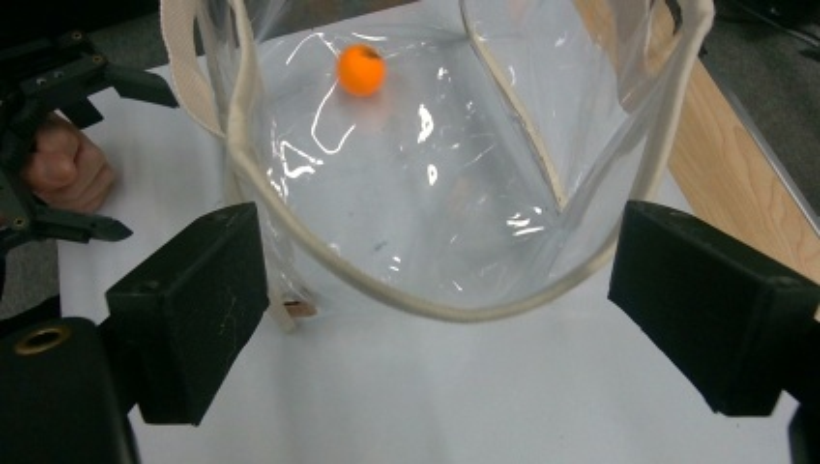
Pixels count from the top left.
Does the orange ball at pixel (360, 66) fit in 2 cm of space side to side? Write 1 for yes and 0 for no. 0
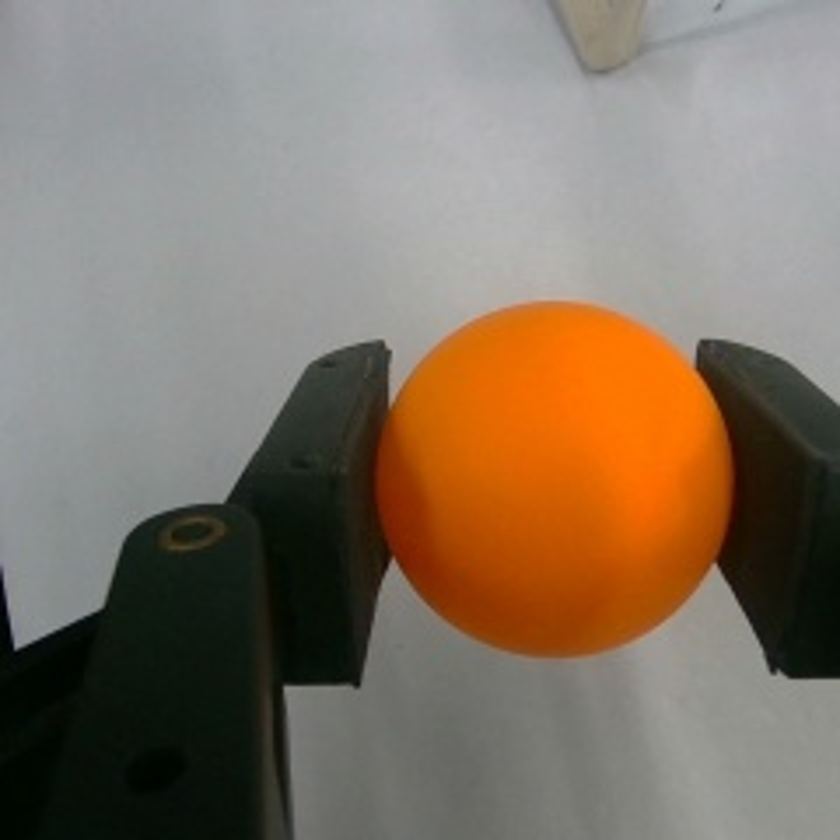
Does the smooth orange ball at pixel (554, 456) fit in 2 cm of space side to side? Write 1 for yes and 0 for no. 0
